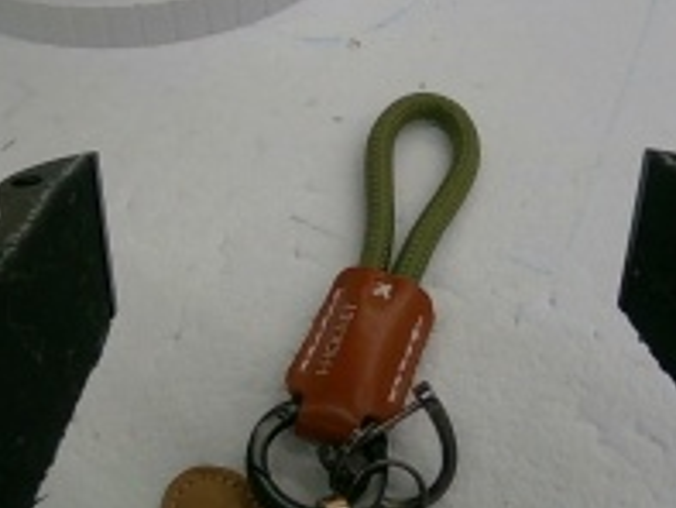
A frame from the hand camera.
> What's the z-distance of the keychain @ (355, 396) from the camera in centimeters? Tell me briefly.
It's roughly 14.5 cm from the lens.
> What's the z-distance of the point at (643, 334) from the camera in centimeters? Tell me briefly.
It's roughly 11.2 cm from the lens.
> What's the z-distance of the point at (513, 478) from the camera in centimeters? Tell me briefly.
It's roughly 15.0 cm from the lens.
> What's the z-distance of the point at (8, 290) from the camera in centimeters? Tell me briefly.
It's roughly 7.8 cm from the lens.
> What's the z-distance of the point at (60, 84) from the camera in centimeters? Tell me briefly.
It's roughly 21.6 cm from the lens.
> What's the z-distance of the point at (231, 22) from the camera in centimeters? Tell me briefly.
It's roughly 23.1 cm from the lens.
